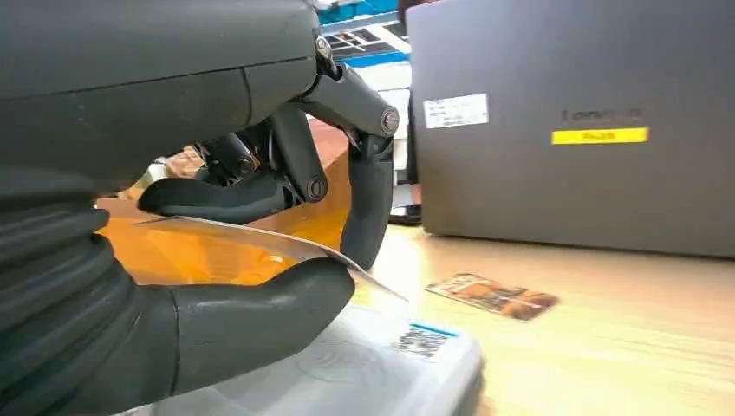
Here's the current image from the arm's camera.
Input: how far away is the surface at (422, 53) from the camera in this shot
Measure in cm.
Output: 31.3 centimetres
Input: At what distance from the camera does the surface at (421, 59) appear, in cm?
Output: 31.4 centimetres
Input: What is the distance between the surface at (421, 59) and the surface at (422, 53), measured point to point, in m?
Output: 0.005 metres
